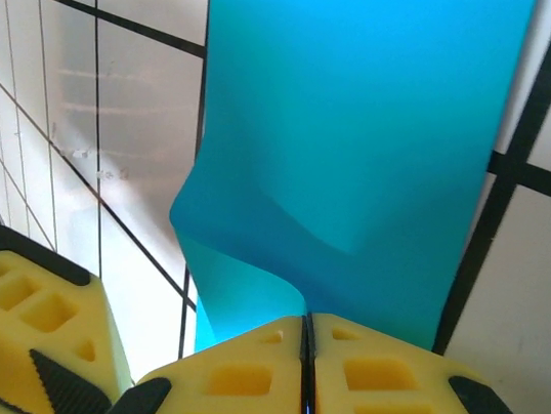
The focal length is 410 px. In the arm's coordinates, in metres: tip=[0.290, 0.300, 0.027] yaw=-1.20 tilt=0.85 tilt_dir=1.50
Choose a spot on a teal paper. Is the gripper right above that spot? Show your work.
Teal paper: pixel (365, 53)
Going straight down, the gripper lands at: (347, 316)
Error right in the image ≈ 0.007 m
Error up in the image ≈ 0.063 m
Image right, in the arm's axes = (cos(yaw), sin(yaw)) = (cos(-1.20), sin(-1.20)) = (0.362, -0.932)
Image up, in the arm's axes = (-sin(yaw), cos(yaw)) = (0.932, 0.362)
Move = error right × image right + error up × image up = 0.007 × (0.362, -0.932) + 0.063 × (0.932, 0.362) = (0.061, 0.016) m
Target = tip + move = (0.290, 0.300) + (0.061, 0.016) = (0.351, 0.316) m
Distance to move = √(0.061² + 0.016²) = 0.063 m
Lined up (within 0.02 m)? 0.063 ≥ 0.02, so no
